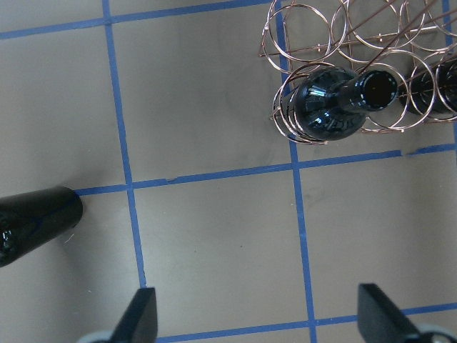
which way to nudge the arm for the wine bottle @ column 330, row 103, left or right Right.
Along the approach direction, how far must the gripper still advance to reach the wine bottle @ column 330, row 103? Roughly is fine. About 0.14 m.
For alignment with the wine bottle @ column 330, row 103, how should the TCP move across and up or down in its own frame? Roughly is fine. Right: 0.08 m, up: 0.11 m.
